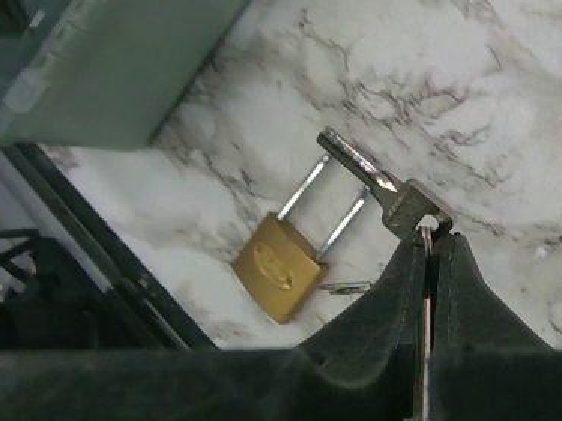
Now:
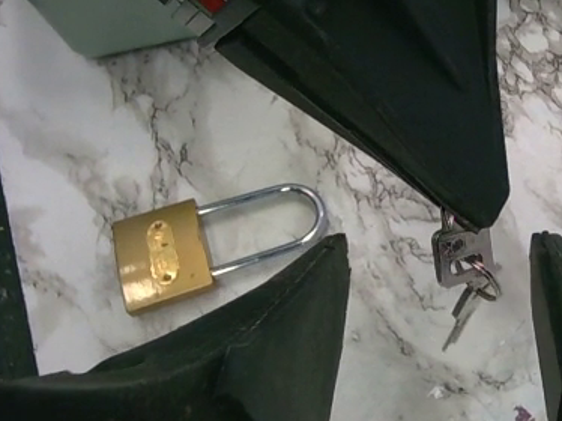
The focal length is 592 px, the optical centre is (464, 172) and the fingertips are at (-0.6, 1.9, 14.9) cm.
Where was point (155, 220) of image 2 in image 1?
[254, 246]
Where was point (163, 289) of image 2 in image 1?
[291, 293]
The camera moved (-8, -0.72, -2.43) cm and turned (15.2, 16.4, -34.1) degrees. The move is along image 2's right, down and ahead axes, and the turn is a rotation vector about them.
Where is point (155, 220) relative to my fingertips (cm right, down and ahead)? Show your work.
Same point in image 1: (254, 246)
Lens distortion: small
With the camera's turn undone = (254, 246) rotated by (-15.2, -16.4, 34.1) degrees = (-29, 212)
Parallax in x = -29 - 155 = -184 px
Pixels from centre = -29 - 464 = -493 px
Depth = (focal length × move right - pixels from centre × move ahead) / parallax = (592 × (-8) - (-493) × (-2.43)) / (-184) = (-4736 - 1197.99) / (-184) = -5933.99 / (-184) = 32.2 cm
Right of the camera = (x - centre x) × depth / focal length = (155 - 464) × 32.2 / 592 = -16.8 cm
Down from the camera = (y - centre y) × depth / focal length = (220 - 172) × 32.2 / 592 = 2.6 cm
Offset = (right, down, depth) - fingertips = (-16.8, 2.6, 32.2) - (-0.6, 1.9, 14.9) = (-16.2, 0.7, 17.3) cm
Is that point where the fingertips would close? no
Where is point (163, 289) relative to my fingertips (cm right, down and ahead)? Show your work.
Same point in image 1: (291, 293)
Lens distortion: small
With the camera's turn undone = (291, 293) rotated by (-15.2, -16.4, 34.1) degrees = (-31, 285)
Parallax in x = -31 - 163 = -194 px
Pixels from centre = -31 - 464 = -495 px
Depth = (focal length × move right - pixels from centre × move ahead) / parallax = (592 × (-8) - (-495) × (-2.43)) / (-194) = (-4736 - 1202.85) / (-194) = -5938.85 / (-194) = 30.6 cm
Right of the camera ≈ -15.8 cm
Down from the camera ≈ 6.1 cm
Offset = (right, down, depth) - fingertips = (-15.8, 6.1, 30.6) - (-0.6, 1.9, 14.9) = (-15.2, 4.2, 15.7) cm
Is that point where the fingertips would close? no
